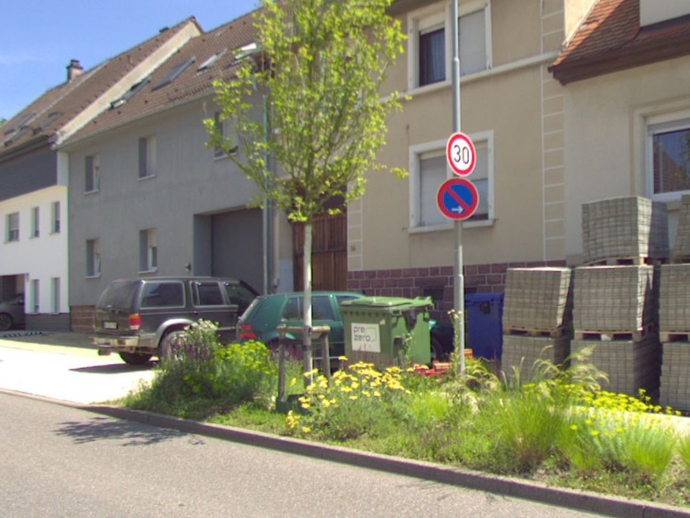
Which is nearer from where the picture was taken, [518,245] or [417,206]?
[518,245]

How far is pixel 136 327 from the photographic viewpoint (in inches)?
556

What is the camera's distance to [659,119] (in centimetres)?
1151

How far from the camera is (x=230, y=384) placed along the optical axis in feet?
28.3

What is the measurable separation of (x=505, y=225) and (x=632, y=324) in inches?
207

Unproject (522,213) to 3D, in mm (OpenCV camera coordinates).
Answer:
(3292, -807, 13185)

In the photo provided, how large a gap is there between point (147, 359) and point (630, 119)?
35.1ft

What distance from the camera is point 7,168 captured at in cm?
3070

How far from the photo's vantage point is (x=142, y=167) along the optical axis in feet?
77.7

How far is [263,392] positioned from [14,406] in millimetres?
4318

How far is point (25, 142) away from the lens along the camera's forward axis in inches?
1208

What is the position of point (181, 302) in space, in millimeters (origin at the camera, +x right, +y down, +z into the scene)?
(-3214, 859, 14923)

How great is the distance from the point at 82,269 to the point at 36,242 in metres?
4.36

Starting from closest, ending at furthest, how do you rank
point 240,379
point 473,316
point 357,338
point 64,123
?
1. point 240,379
2. point 357,338
3. point 473,316
4. point 64,123

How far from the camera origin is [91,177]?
26.5 metres

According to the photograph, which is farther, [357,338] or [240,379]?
[357,338]

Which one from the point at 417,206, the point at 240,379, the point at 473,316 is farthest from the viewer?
the point at 417,206

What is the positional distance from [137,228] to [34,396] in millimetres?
12326

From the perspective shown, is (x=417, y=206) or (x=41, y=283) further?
(x=41, y=283)

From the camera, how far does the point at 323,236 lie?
59.1ft

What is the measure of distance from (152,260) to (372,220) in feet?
33.2

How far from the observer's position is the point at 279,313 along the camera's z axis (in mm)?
12359

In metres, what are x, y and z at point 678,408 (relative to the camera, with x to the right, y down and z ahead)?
(3.79, 1.64, 7.89)
